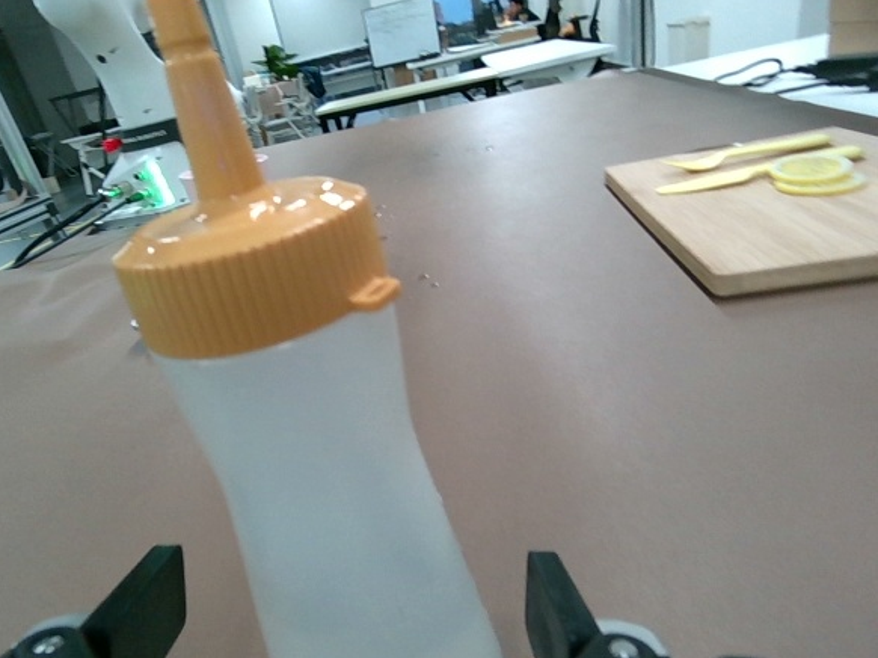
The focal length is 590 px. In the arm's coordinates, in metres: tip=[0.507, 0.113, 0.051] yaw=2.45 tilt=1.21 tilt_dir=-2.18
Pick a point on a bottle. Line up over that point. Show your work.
Bottle: at (260, 287)
Where the gripper would land: (360, 562)
Offset right in the image: about 0.009 m (measured in the arm's xy plane; from this camera angle, the point appears left of the landing spot)
Offset up in the image: about -0.030 m (measured in the arm's xy plane; from this camera angle, the point appears above the landing spot)
Image right, in the arm's axes = (cos(yaw), sin(yaw)) = (cos(2.45), sin(2.45)) = (-0.770, 0.638)
Image up, in the arm's axes = (-sin(yaw), cos(yaw)) = (-0.638, -0.770)
Move = offset right * image right + offset up * image up = 0.009 * (-0.770, 0.638) + (-0.030) * (-0.638, -0.770) = (0.012, 0.029) m
Goal = tip + move = (0.507, 0.113) + (0.012, 0.029) = (0.519, 0.142) m
Length of the move = sqrt(0.012^2 + 0.029^2) = 0.031 m
Lined up before moving (within 0.02 m)? 0.031 >= 0.02, so no
